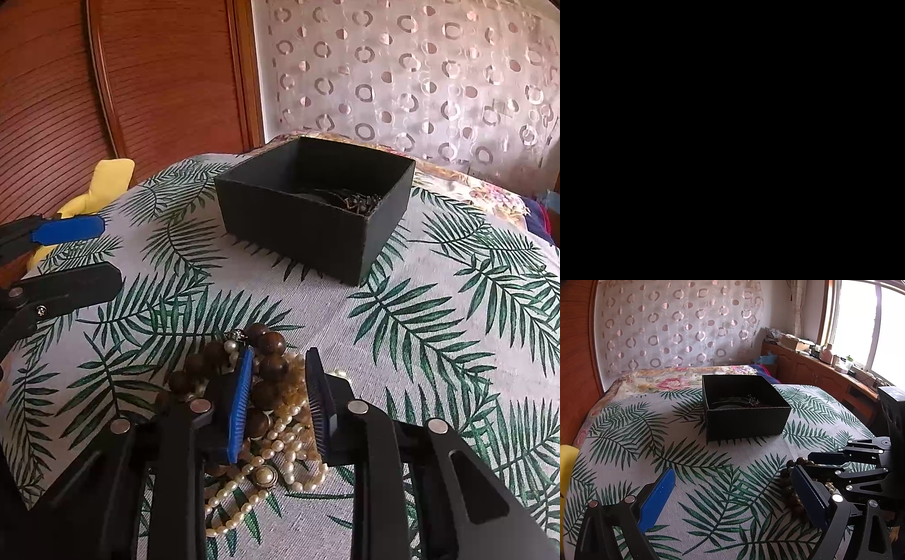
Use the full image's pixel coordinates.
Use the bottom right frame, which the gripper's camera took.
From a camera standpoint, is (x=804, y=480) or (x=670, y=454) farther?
(x=670, y=454)

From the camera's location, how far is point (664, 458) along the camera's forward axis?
7.27 inches

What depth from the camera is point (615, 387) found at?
888 millimetres

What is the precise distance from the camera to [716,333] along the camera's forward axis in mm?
1791

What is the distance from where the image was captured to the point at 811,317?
1.486 m

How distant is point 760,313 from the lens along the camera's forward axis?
1751 mm

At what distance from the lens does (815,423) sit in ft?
0.937

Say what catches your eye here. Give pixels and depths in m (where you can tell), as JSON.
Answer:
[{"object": "black box", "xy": [746, 416], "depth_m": 0.204}, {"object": "leaf cloth", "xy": [709, 494], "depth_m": 0.153}, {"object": "window", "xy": [878, 334]}]

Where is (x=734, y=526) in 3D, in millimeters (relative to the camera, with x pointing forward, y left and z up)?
(125, -2, -110)

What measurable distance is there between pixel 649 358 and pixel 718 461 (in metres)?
2.039

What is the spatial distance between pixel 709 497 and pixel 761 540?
76mm

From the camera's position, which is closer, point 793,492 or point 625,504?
point 625,504

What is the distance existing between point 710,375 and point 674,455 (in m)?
0.165

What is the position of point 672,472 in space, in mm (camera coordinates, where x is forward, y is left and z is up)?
(104, 47, -40)

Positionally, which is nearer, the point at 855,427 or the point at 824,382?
the point at 855,427

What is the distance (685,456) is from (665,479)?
0.341 ft

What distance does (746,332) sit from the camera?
188.5 centimetres

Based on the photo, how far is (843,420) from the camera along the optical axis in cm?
31.2
